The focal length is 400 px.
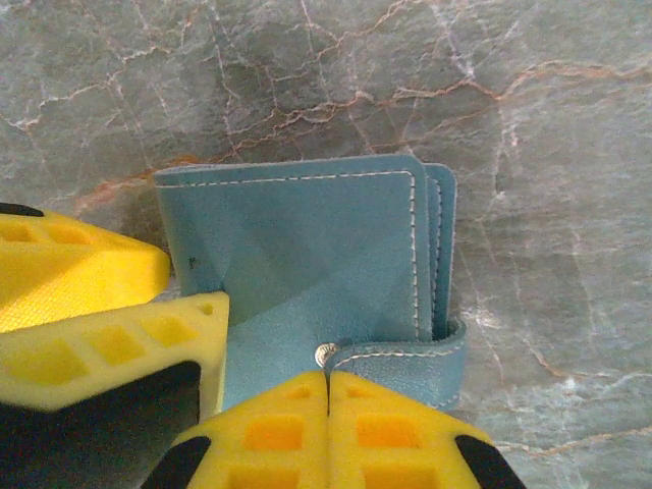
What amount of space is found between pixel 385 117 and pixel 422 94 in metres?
0.010

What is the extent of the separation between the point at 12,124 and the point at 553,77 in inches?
6.19

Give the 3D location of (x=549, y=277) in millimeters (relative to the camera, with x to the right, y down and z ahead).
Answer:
(58, 10, 104)

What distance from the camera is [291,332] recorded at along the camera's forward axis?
10.5cm

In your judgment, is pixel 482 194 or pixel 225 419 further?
pixel 482 194

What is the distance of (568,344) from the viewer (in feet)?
0.358

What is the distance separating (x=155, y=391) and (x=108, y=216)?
0.275 feet

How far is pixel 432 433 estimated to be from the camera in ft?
0.211

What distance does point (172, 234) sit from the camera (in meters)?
0.107

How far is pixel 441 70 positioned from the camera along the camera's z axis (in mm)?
94

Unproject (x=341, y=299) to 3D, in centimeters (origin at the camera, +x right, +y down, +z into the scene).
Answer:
(0.3, 1.4, 9.9)

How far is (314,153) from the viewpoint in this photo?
0.353 feet

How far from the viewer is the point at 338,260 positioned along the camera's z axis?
0.096 meters

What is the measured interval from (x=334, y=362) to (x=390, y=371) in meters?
0.014

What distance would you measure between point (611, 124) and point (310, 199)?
0.071 meters

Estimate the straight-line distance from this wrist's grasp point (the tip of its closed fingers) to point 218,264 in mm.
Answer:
43

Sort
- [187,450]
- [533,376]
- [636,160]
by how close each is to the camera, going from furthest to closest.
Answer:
[533,376] → [636,160] → [187,450]

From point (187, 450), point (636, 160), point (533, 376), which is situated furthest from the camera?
point (533, 376)

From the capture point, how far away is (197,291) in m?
0.111

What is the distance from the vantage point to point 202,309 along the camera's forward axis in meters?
0.099

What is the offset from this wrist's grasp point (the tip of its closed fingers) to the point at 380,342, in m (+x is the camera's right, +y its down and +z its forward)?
(0.012, -0.010, 0.006)

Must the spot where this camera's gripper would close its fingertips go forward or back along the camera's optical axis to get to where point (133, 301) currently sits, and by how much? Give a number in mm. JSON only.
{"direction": "forward", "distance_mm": 28}

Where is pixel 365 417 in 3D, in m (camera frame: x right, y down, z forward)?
(0.006, 0.031, 0.071)

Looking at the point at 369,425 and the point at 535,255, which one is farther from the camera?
the point at 535,255

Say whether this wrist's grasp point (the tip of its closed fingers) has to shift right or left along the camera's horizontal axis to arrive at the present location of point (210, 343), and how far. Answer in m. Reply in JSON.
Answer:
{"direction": "left", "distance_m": 0.026}

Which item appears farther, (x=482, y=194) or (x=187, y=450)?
(x=482, y=194)

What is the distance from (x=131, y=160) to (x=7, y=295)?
5.0 cm
